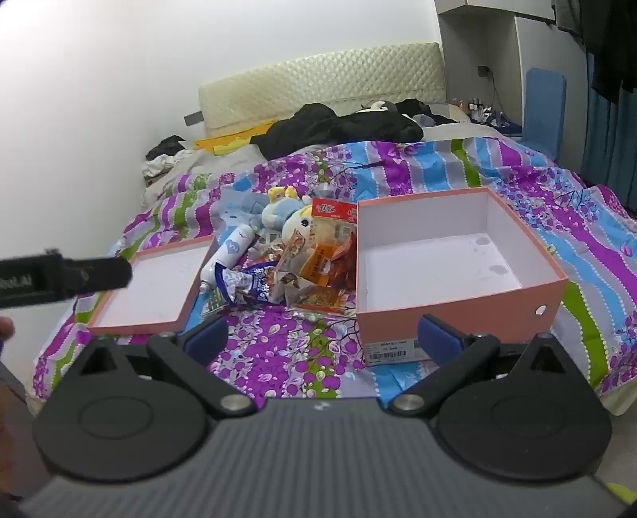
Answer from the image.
Let me know the depth of the surface at (362, 75). I need it in m. Digits only.
=> 1.83
Looking at this photo, what's the depth of the surface at (421, 63)? I need it in m. Digits only.
=> 1.75
Please identify which of the surface at (267, 150) and the surface at (325, 32) is nearest the camera.
=> surface at (267, 150)
Pick the nearer of the surface at (136, 198) and the surface at (498, 368).
=> surface at (498, 368)
What is the distance between the camera and the surface at (266, 104)? I need it in m. Digits only.
=> 1.95
Please compute the straight-line distance between the surface at (421, 63) and the surface at (498, 368). I need it in m. Digits only.
=> 2.25
